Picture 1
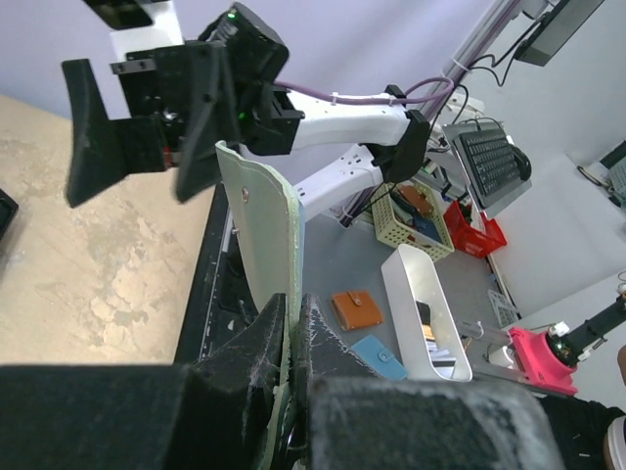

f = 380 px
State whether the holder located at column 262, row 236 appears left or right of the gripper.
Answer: left
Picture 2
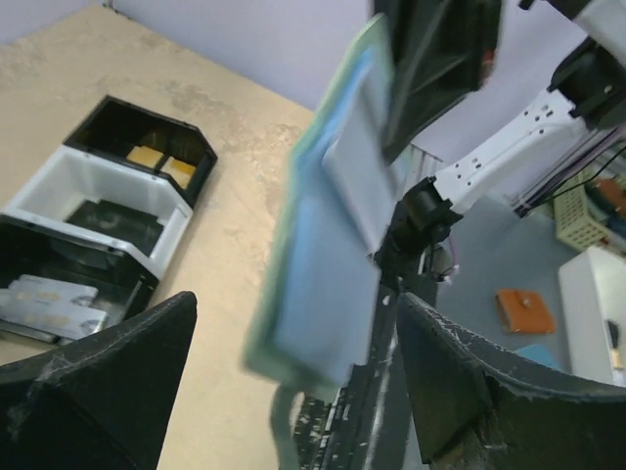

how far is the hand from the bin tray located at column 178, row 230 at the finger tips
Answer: 42.8 centimeters
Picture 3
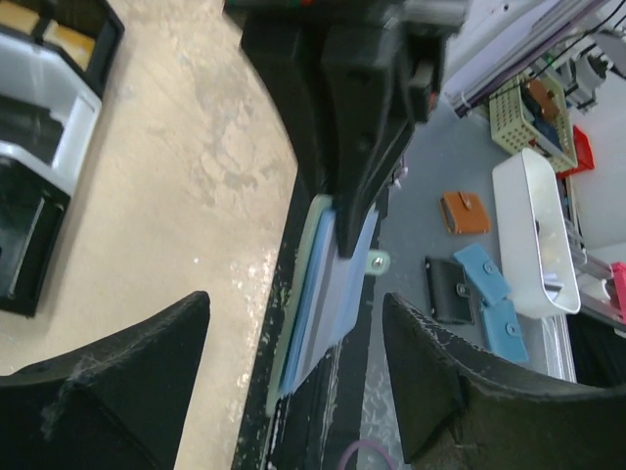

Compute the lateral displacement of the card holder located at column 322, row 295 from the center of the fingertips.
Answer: right 1.0 centimeters
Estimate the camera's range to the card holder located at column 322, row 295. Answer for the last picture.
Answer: 18.9 centimeters
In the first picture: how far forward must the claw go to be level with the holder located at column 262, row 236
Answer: 2.6 centimeters
